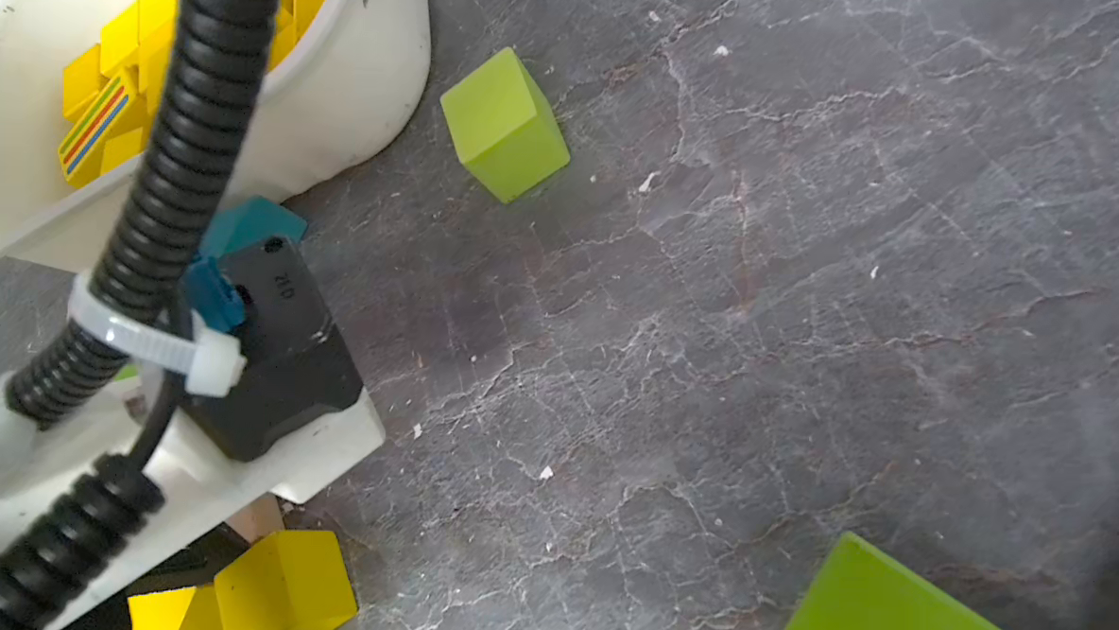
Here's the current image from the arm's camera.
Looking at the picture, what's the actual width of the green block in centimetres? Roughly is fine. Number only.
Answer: 3
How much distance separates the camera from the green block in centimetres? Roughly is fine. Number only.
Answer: 21
